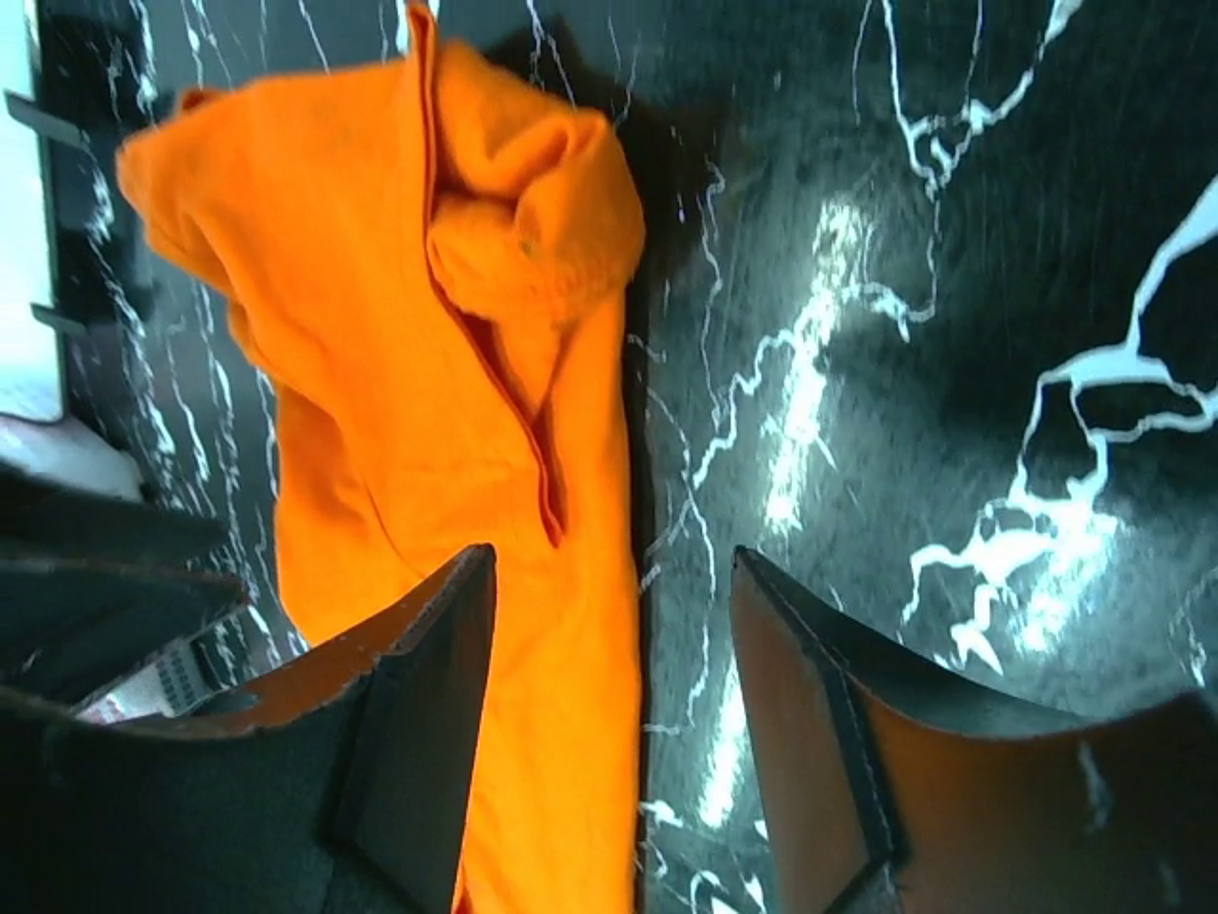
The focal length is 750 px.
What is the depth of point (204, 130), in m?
0.245
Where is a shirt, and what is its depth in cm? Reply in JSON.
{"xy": [398, 326], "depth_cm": 21.9}
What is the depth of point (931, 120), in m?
0.140
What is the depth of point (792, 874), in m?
0.098
